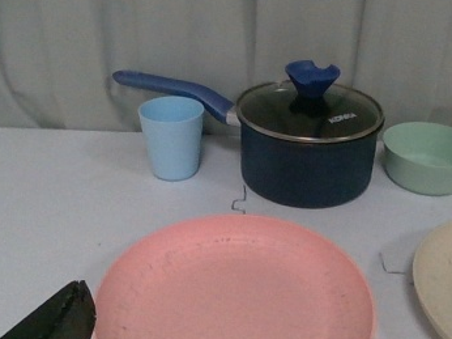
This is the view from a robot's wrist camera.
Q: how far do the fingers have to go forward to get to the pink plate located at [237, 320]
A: Approx. 9.7 inches.
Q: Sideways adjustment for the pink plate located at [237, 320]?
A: Left: 0.6 inches.
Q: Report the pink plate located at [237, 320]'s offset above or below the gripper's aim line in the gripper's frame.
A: Down: 10.1 inches.
